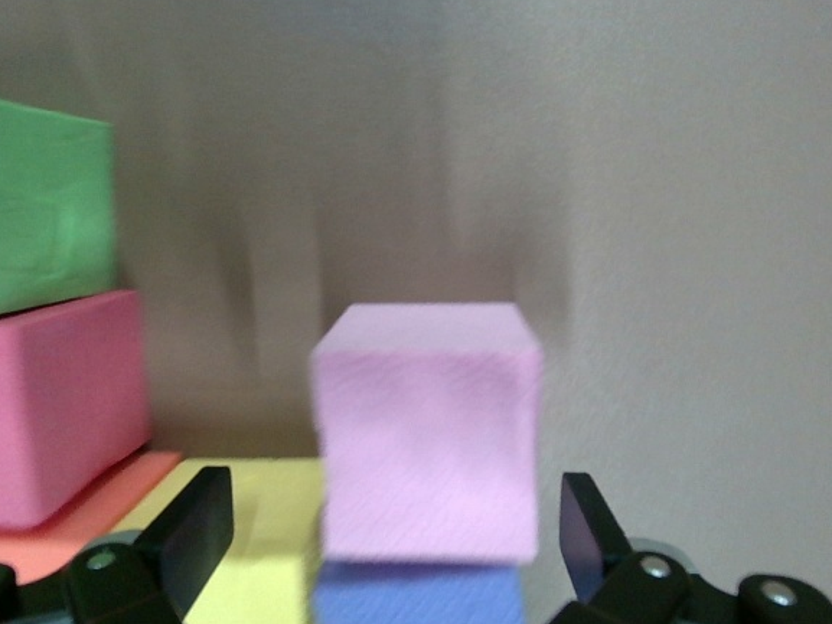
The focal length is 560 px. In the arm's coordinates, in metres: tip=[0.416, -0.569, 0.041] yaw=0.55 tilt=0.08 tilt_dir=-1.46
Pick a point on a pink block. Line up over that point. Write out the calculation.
Pink block: at (426, 388)
Going straight down, the gripper lands at: (397, 501)
Error right in the picture ≈ 0.010 m
Error up in the picture ≈ 0.040 m
Picture right, in the arm's axes = (cos(yaw), sin(yaw)) = (cos(0.55), sin(0.55)) = (0.853, 0.523)
Picture up, in the arm's axes = (-sin(yaw), cos(yaw)) = (-0.523, 0.853)
Move = error right × picture right + error up × picture up = 0.010 × (0.853, 0.523) + 0.040 × (-0.523, 0.853) = (-0.012, 0.039) m
New position = tip + move = (0.416, -0.569) + (-0.012, 0.039) = (0.404, -0.530) m
Distance to move = √((-0.012)² + 0.039²) = 0.041 m
Already lined up (within 0.02 m)? 0.041 ≥ 0.02, so no
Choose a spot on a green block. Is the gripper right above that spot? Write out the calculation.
Green block: at (39, 165)
Going straight down, the gripper lands at: (397, 501)
Error right in the picture ≈ -0.106 m
Error up in the picture ≈ 0.100 m
Picture right, in the arm's axes = (cos(yaw), sin(yaw)) = (cos(0.55), sin(0.55)) = (0.853, 0.523)
Picture up, in the arm's axes = (-sin(yaw), cos(yaw)) = (-0.523, 0.853)
Move = error right × picture right + error up × picture up = -0.106 × (0.853, 0.523) + 0.100 × (-0.523, 0.853) = (-0.143, 0.030) m
New position = tip + move = (0.416, -0.569) + (-0.143, 0.030) = (0.273, -0.539) m
Distance to move = √((-0.143)² + 0.030²) = 0.146 m
Lined up (within 0.02 m)? 0.146 ≥ 0.02, so no
